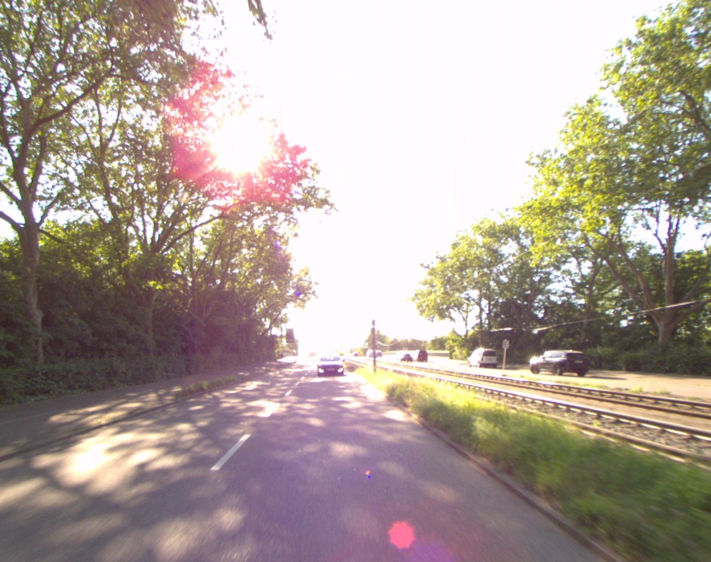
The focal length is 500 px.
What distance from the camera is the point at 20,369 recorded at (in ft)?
49.0

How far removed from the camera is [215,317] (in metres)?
41.9

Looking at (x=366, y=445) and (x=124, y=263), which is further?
(x=124, y=263)

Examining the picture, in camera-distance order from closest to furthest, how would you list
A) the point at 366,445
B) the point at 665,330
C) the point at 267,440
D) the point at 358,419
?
the point at 366,445 → the point at 267,440 → the point at 358,419 → the point at 665,330

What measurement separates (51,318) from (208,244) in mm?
22411

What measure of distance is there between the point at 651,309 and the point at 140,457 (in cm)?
3503

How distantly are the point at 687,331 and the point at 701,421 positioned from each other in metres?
32.0

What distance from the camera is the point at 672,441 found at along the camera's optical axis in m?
8.46

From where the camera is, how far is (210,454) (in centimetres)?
809

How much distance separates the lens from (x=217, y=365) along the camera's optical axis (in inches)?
1662

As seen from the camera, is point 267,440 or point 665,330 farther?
point 665,330

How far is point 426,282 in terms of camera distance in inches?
3084

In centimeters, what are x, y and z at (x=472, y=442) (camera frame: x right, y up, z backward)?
(175, -244, -741)

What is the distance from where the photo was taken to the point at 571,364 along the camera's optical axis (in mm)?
32311

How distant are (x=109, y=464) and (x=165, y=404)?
29.3 ft

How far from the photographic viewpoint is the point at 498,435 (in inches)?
265

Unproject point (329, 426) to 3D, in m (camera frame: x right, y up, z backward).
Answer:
(-0.60, -3.25, -10.85)

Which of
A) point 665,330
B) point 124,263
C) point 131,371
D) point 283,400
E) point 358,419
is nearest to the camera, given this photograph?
point 358,419

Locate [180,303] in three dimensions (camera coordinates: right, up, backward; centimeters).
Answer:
(-1310, -165, -3671)

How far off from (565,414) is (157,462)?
9461 millimetres

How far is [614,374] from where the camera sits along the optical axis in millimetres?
32806

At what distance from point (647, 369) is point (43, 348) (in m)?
34.3

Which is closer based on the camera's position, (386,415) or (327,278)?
(386,415)
